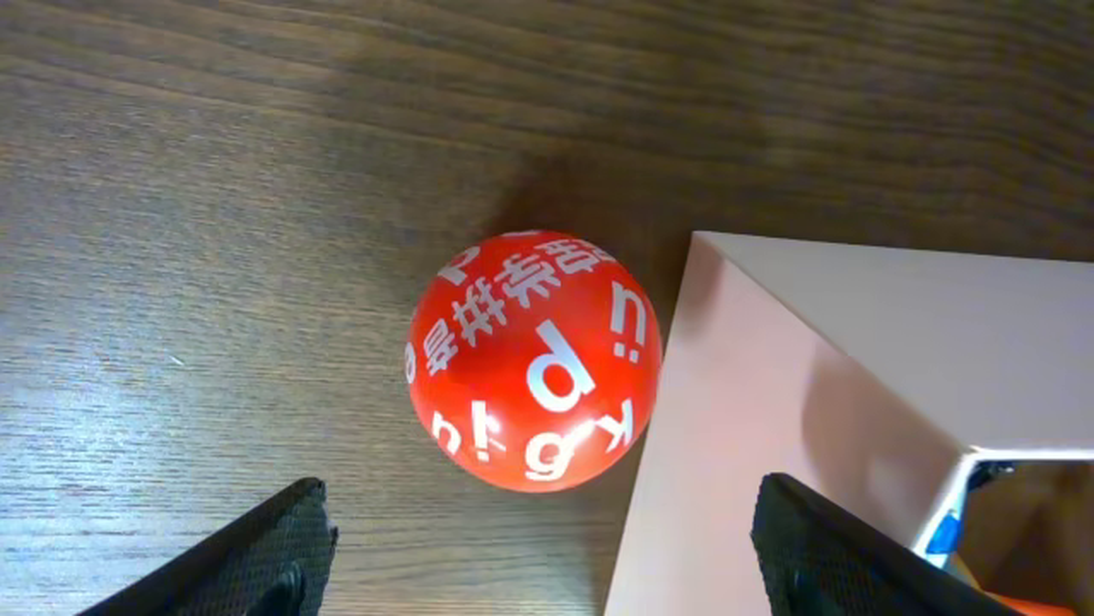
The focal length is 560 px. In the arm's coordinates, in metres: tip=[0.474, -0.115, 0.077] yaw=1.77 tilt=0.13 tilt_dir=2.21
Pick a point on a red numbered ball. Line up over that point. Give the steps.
Red numbered ball: pixel (534, 344)
Where the gripper would land: (533, 439)
Gap right in the image ≈ 0.001 m
Gap up in the image ≈ 0.018 m
Image right, in the arm's axes = (cos(yaw), sin(yaw)) = (cos(1.77), sin(1.77)) = (-0.198, 0.980)
Image up, in the arm's axes = (-sin(yaw), cos(yaw)) = (-0.980, -0.198)
Move = gap right * image right + gap up * image up = 0.001 * (-0.198, 0.980) + 0.018 * (-0.980, -0.198) = (-0.018, -0.003) m
Goal = tip + move = (0.474, -0.115) + (-0.018, -0.003) = (0.456, -0.118) m
Distance to move = sqrt((-0.018)^2 + (-0.003)^2) = 0.018 m
Lined up before the move (within 0.02 m)? 0.018 < 0.02, so yes
